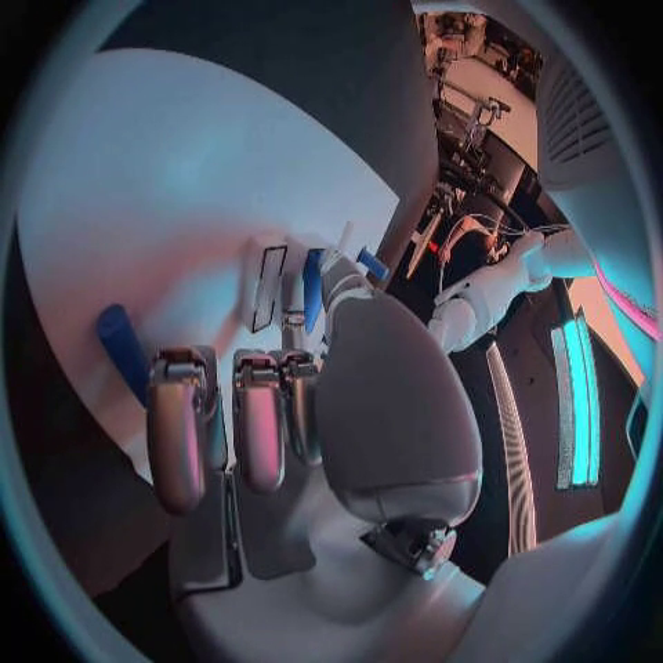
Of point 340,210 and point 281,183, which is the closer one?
point 281,183

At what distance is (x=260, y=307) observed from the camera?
12.5cm

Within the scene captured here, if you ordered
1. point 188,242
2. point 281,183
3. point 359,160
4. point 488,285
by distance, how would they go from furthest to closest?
point 488,285 → point 359,160 → point 281,183 → point 188,242

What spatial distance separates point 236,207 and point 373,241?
9.08 inches

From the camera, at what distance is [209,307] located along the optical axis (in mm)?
98

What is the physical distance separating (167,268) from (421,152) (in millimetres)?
381

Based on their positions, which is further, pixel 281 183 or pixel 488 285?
pixel 488 285

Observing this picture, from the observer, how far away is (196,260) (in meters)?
0.077

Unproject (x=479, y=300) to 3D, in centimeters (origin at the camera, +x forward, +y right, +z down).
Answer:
(33.5, 34.3, -5.4)

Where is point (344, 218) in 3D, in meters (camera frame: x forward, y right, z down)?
(0.171, 0.017, -0.088)

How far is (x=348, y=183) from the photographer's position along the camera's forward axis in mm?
145

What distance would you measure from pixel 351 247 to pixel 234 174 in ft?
0.544

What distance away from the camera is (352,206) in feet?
0.558

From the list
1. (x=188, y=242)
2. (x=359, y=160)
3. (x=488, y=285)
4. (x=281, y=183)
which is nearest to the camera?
(x=188, y=242)

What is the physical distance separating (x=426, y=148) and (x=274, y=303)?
36.0cm

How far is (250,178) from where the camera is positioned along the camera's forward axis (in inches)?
3.09

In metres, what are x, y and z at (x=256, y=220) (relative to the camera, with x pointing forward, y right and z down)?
(0.096, -0.041, -0.051)

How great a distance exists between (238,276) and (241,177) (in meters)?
0.049

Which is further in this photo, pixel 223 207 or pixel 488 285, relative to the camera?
pixel 488 285

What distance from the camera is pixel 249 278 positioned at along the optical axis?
11.3 centimetres

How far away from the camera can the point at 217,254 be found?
0.086 m

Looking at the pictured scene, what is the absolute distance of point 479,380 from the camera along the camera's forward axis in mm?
1802

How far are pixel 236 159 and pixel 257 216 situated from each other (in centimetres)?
3.0
